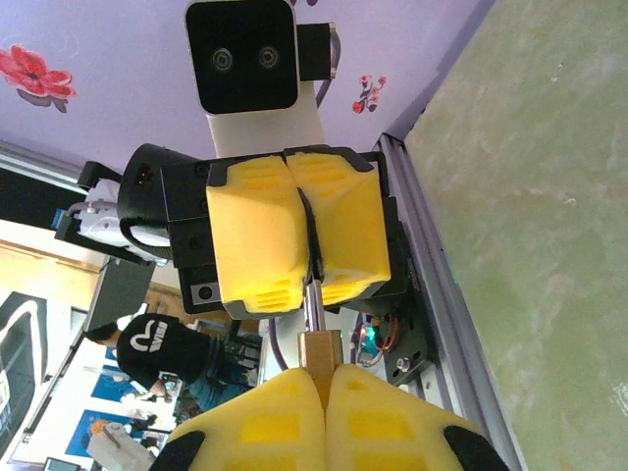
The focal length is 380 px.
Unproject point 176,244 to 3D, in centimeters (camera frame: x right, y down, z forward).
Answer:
(-6.0, 0.4, 16.2)

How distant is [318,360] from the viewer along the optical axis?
8.8 centimetres

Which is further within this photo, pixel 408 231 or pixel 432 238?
pixel 408 231

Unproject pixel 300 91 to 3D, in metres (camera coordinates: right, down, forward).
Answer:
(-0.007, -0.064, 0.168)

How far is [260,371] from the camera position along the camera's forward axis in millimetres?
894

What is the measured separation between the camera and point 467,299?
12.93 inches

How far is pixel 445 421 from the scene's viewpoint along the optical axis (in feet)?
0.22

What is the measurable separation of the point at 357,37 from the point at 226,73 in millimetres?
468

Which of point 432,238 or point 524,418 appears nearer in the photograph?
point 524,418

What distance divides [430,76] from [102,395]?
4.06 metres

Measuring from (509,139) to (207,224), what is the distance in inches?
11.67

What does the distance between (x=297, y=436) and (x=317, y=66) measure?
5.72 inches

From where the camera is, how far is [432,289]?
1.240 feet

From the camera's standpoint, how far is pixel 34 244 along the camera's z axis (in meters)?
3.26

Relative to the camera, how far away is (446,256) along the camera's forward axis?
1.236ft

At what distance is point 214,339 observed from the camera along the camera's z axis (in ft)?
9.07

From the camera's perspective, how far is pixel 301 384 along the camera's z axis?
80 millimetres

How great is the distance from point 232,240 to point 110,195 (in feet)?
1.10

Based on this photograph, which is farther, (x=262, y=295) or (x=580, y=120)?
(x=580, y=120)

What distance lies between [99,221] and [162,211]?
19.5 cm

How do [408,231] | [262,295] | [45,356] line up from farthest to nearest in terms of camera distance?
[45,356] → [408,231] → [262,295]

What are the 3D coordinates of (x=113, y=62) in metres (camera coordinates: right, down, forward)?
(-0.309, -0.264, 0.574)

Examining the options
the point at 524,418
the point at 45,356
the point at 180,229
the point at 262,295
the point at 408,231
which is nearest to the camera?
the point at 262,295
